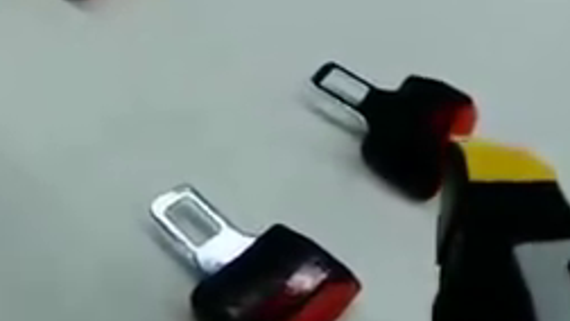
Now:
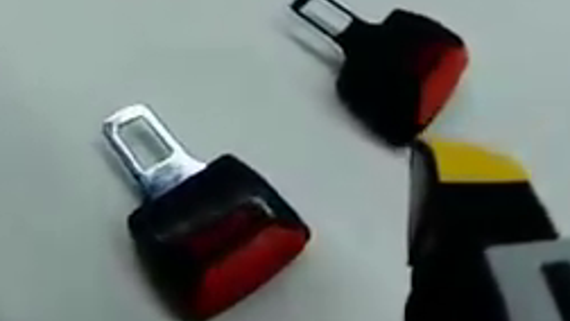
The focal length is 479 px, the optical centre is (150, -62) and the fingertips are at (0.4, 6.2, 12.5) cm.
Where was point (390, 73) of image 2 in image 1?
[409, 135]
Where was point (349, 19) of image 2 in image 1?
[366, 88]
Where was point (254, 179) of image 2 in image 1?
[307, 245]
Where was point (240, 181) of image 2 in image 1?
[294, 249]
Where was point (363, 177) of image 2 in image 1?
[394, 231]
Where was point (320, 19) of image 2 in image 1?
[339, 90]
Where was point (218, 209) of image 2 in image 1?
[279, 277]
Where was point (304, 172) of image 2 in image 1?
[341, 232]
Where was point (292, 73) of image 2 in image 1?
[318, 143]
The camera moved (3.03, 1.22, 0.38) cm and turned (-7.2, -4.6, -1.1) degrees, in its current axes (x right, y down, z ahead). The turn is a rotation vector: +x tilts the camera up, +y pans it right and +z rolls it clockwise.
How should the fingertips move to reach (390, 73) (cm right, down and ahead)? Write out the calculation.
In image 1: (409, 135)
Lens distortion: too large to triangulate
Depth ~ 16.5 cm
Right of the camera ~ 9.4 cm
Down from the camera ~ 5.3 cm
Offset = (right, down, depth) - fingertips = (9.4, 5.3, 16.5) - (0.4, 6.2, 12.5) = (9.0, -0.9, 4.0) cm
If I closed now, would that point be between the fingertips? no
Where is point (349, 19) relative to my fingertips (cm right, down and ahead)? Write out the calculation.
In image 1: (366, 88)
Lens distortion: too large to triangulate
Depth ~ 20.9 cm
Right of the camera ~ 9.3 cm
Down from the camera ~ 3.8 cm
Offset = (right, down, depth) - fingertips = (9.3, 3.8, 20.9) - (0.4, 6.2, 12.5) = (8.9, -2.4, 8.4) cm
If I closed now, would that point be between the fingertips? no
